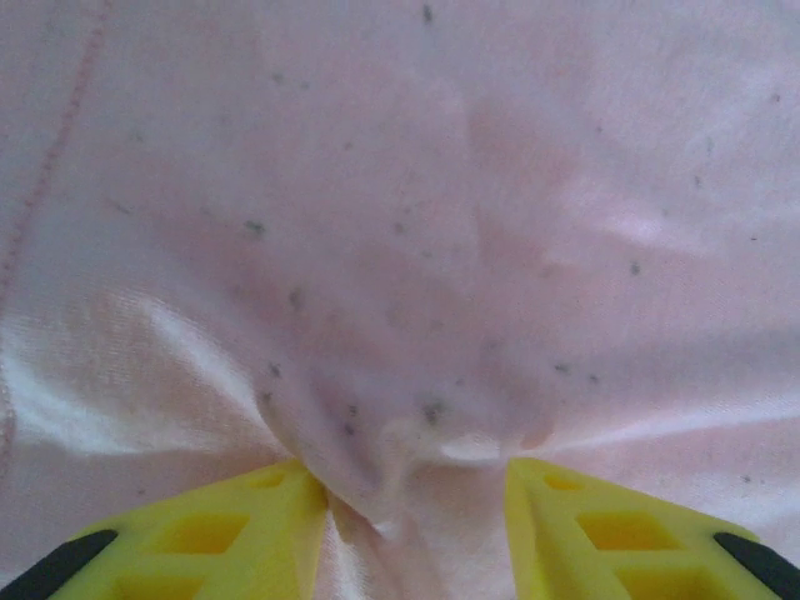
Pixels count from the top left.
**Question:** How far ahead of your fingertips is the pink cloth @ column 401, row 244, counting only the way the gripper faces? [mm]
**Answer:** about 21 mm

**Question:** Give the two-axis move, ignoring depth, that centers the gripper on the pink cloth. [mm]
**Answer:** left: 2 mm / up: 41 mm

